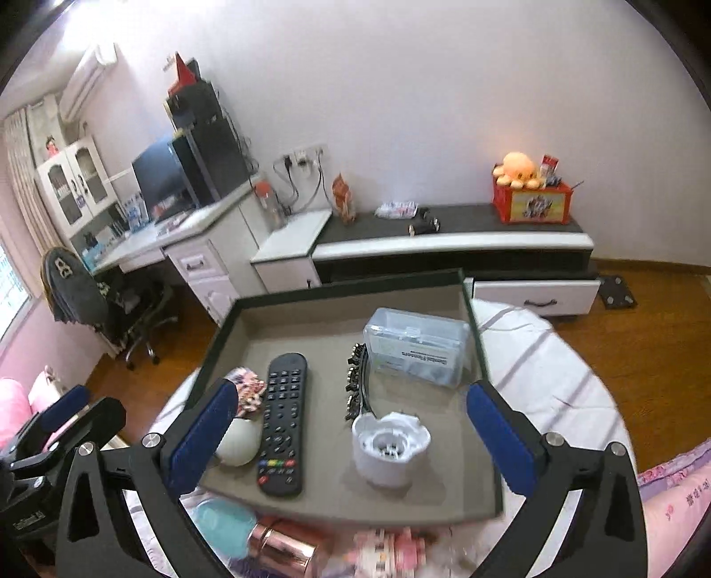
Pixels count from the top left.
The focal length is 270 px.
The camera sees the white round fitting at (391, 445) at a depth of 0.17 meters.
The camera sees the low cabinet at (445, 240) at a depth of 0.97 meters.
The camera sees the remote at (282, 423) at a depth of 0.24 meters.
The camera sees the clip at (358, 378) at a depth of 0.26 meters.
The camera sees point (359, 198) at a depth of 1.28 meters.
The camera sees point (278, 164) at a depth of 1.22 meters.
